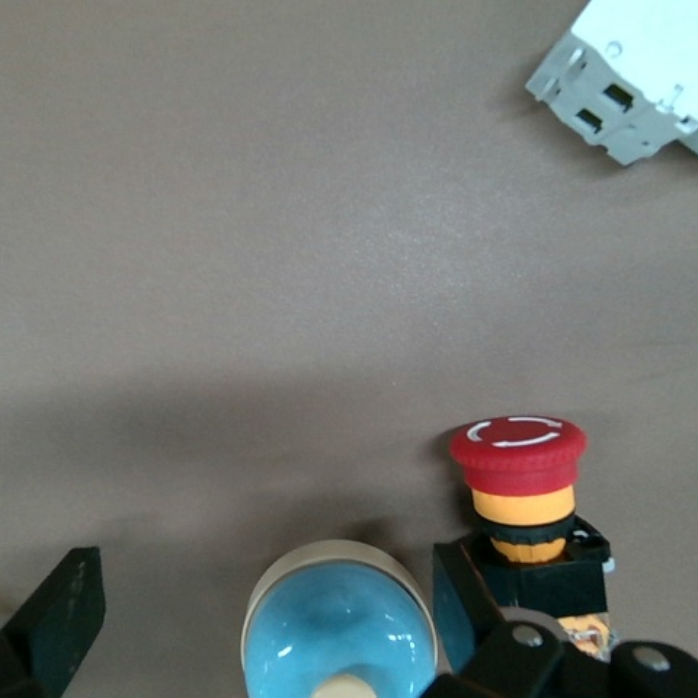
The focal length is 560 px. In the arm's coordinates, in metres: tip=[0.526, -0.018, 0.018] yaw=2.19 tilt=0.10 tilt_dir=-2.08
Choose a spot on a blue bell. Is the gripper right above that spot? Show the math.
Blue bell: pixel (339, 620)
Going straight down, the gripper lands at: (274, 526)
Gap right in the image ≈ 0.020 m
Gap up in the image ≈ -0.017 m
Image right, in the arm's axes = (cos(yaw), sin(yaw)) = (cos(2.19), sin(2.19)) = (-0.580, 0.814)
Image up, in the arm's axes = (-sin(yaw), cos(yaw)) = (-0.814, -0.580)
Move = gap right × image right + gap up × image up = 0.020 × (-0.580, 0.814) + (-0.017) × (-0.814, -0.580) = (0.002, 0.026) m
New position = tip + move = (0.526, -0.018) + (0.002, 0.026) = (0.528, 0.008) m
Distance to move = √(0.002² + 0.026²) = 0.026 m
Lined up (within 0.02 m)? 0.026 ≥ 0.02, so no
